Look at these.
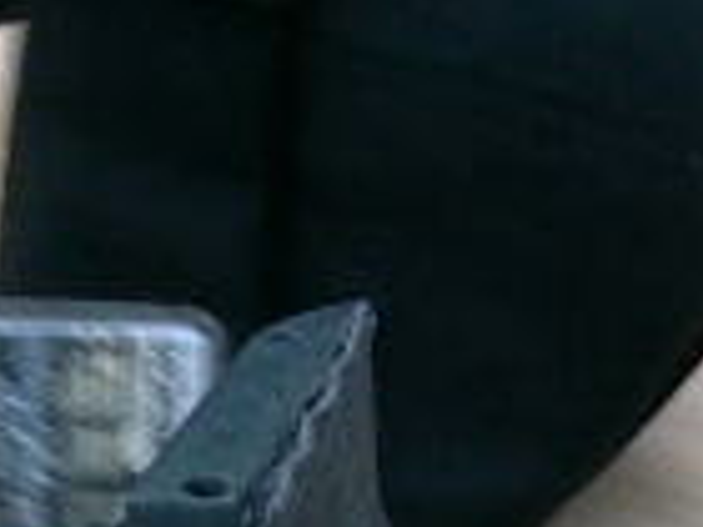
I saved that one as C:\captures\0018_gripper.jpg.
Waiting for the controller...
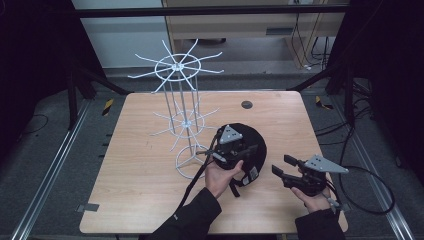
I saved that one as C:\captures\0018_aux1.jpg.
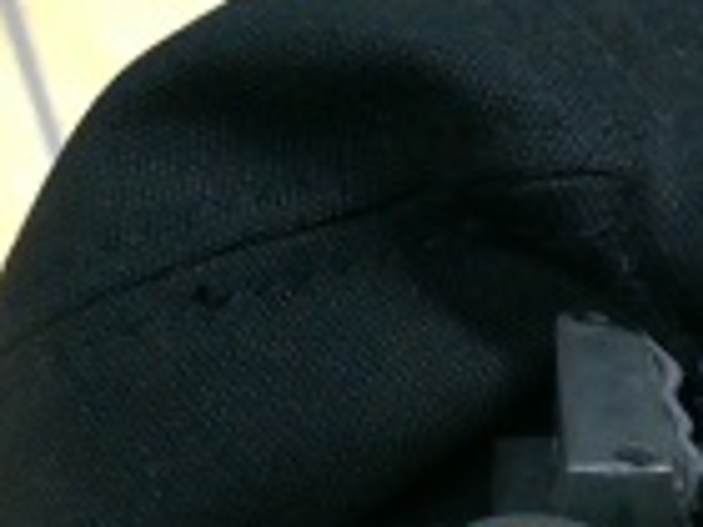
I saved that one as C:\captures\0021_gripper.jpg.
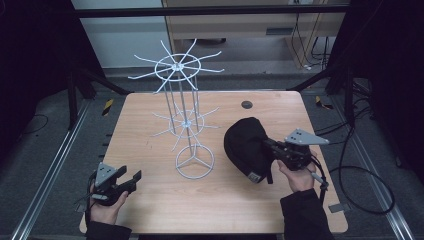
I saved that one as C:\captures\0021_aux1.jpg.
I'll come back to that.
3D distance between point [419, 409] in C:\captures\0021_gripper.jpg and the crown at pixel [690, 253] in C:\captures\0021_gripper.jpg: 1.1 inches
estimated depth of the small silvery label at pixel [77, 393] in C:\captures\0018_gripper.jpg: 6.3 inches
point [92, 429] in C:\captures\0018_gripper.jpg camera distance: 6.3 inches
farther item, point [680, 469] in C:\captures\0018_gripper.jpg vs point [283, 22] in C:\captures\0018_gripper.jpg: point [680, 469] in C:\captures\0018_gripper.jpg
